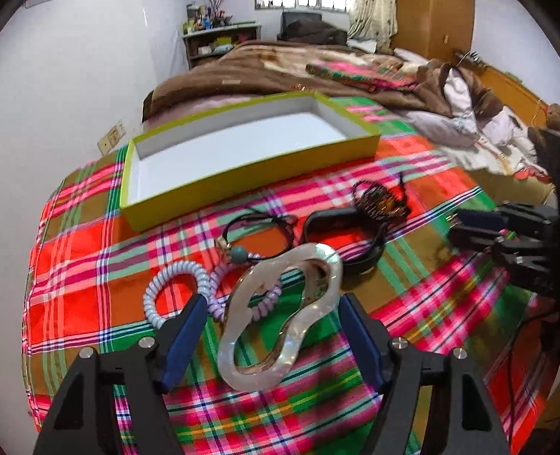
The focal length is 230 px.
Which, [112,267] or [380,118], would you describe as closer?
[112,267]

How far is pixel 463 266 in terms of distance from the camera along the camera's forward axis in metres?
0.155

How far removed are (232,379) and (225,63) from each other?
28.49 inches

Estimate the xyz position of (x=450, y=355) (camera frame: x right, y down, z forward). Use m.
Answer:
(0.071, 0.051, 0.062)

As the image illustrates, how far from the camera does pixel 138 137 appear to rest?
24.2 centimetres

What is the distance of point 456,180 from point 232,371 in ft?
1.053

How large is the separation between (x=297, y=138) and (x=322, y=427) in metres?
0.288

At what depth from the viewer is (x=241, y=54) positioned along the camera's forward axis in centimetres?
63.4

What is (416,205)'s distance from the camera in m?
0.199

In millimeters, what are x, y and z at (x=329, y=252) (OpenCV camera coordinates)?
(27, 13, 121)

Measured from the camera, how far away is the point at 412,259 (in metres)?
0.162

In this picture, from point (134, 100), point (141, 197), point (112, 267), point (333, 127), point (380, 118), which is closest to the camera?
point (112, 267)

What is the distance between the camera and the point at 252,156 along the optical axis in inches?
9.60

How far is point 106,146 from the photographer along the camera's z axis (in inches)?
33.38

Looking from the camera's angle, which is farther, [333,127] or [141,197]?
[333,127]

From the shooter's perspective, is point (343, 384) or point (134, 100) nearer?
point (343, 384)

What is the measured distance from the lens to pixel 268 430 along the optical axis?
0.090m

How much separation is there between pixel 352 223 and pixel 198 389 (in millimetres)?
161

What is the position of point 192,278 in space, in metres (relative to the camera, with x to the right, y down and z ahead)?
(-0.063, 0.037, 0.153)

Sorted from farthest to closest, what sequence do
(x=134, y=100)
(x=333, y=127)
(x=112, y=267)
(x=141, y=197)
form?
(x=134, y=100) > (x=333, y=127) > (x=141, y=197) > (x=112, y=267)

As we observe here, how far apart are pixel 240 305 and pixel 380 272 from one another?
107 millimetres

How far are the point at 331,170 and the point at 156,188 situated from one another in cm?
18.7

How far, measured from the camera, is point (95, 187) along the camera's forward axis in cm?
22.5
